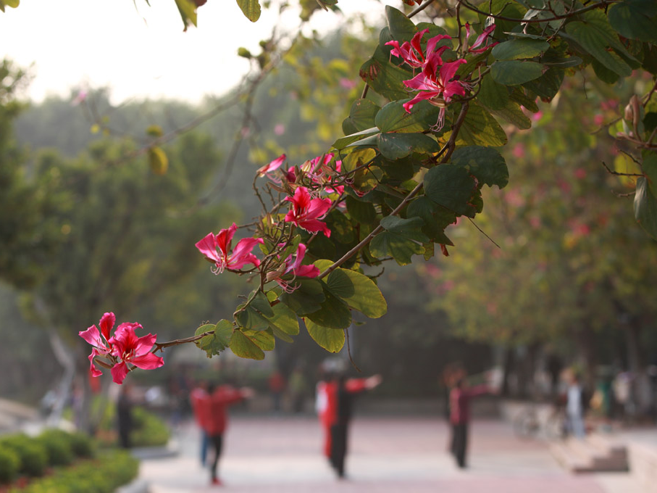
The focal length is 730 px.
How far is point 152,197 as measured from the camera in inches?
643

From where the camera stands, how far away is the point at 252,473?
13.6 m

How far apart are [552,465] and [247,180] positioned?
73.2 feet

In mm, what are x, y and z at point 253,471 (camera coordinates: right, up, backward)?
(-1428, -4261, -13771)

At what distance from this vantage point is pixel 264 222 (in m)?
1.64

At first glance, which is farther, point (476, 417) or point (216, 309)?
point (216, 309)

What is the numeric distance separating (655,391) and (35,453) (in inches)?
602

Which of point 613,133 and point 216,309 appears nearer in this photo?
point 613,133

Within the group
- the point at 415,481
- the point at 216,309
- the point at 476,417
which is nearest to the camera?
the point at 415,481

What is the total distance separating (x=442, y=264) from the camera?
2574cm

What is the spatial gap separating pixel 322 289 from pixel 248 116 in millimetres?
3565

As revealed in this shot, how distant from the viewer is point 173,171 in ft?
54.7

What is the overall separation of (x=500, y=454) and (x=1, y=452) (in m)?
11.1

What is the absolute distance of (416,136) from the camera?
158 cm

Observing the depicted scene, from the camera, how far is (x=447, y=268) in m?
23.8

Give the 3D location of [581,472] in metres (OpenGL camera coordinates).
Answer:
(4.45, -3.97, -12.92)

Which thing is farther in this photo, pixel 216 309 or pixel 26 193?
pixel 216 309

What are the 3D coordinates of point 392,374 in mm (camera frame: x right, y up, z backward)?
(2861, -5678, -32409)

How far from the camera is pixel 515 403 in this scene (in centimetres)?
2635

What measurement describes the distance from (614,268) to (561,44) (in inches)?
417

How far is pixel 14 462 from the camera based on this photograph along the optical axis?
8.25 meters

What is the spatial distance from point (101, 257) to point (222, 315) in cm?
1818

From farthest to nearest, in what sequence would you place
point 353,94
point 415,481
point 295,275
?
point 415,481, point 353,94, point 295,275
